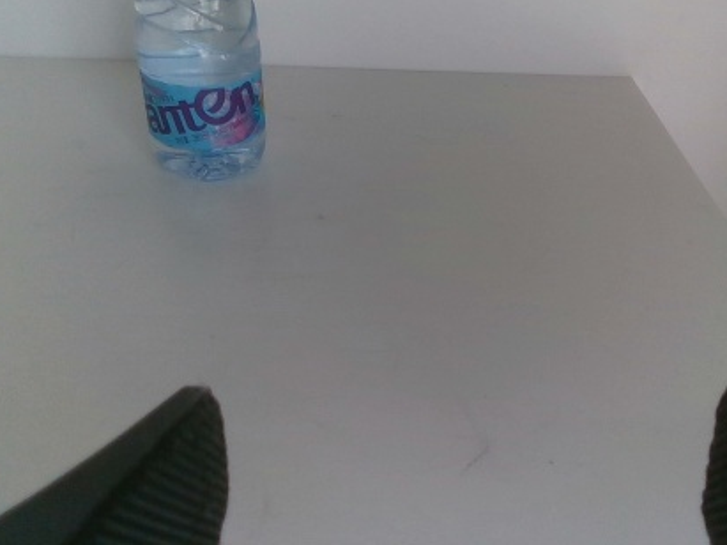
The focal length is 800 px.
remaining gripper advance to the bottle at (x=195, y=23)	34 cm
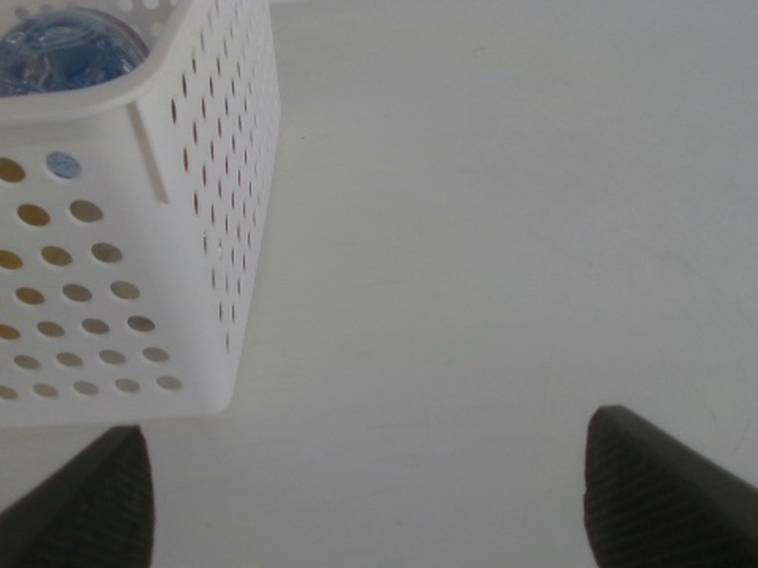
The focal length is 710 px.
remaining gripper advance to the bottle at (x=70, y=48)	23 cm
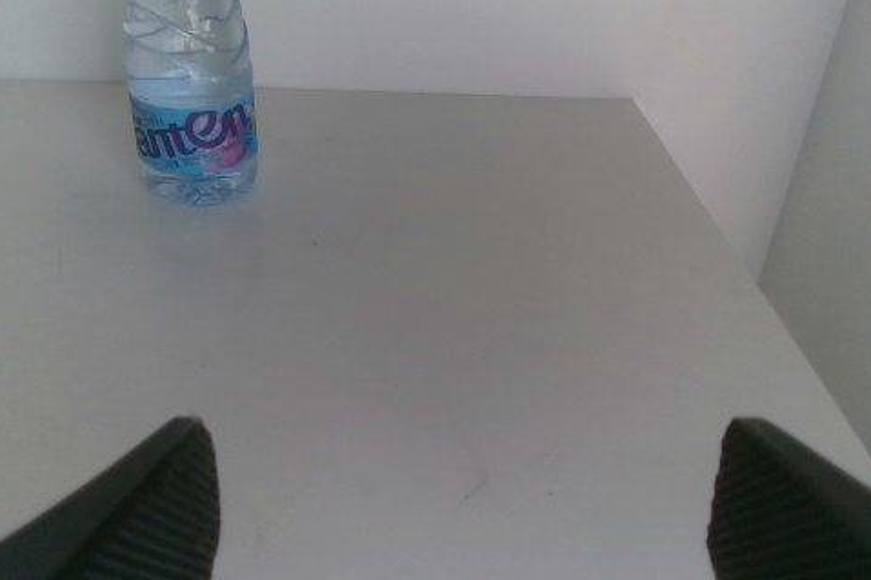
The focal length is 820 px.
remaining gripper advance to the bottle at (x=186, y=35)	34 cm
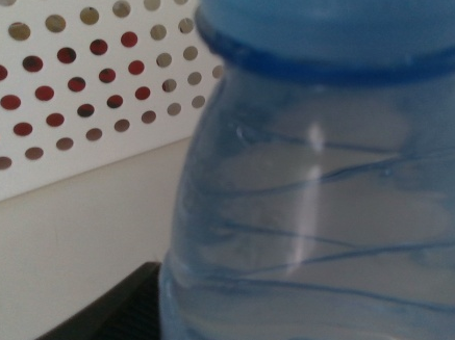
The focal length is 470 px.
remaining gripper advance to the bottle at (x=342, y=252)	10 cm
